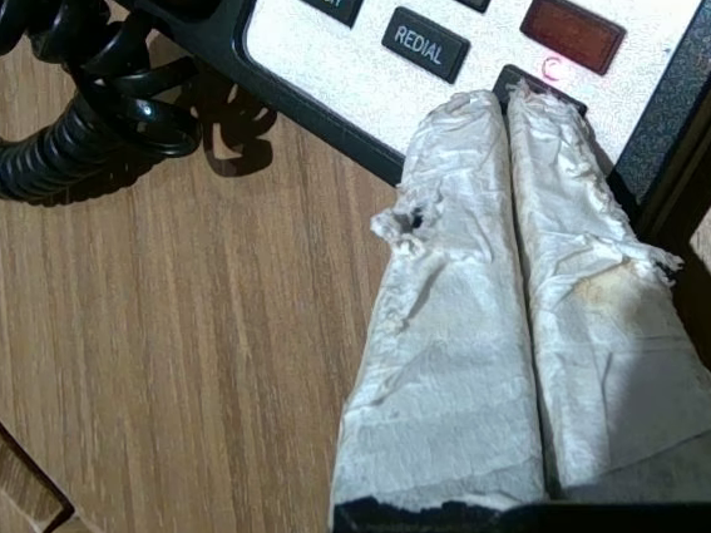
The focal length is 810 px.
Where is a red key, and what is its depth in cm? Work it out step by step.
Pixel: (571, 29)
Edge pixels: (528, 9), (615, 53)
Size in pixels = sqrt((615 - 528)^2 + (53 - 9)^2) = 97 px
Real size: about 1.5 cm
Distance = focal length * real size / size in pixels = 810 * 1.5 / 97 = 12.5 cm
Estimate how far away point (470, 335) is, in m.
0.08
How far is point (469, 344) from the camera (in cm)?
8.1
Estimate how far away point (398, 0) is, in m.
0.13
